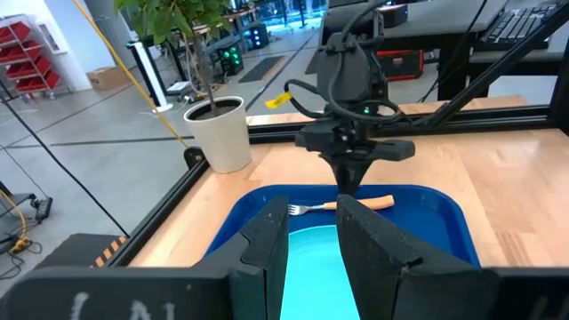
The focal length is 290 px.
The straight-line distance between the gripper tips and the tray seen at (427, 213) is 0.380 metres.
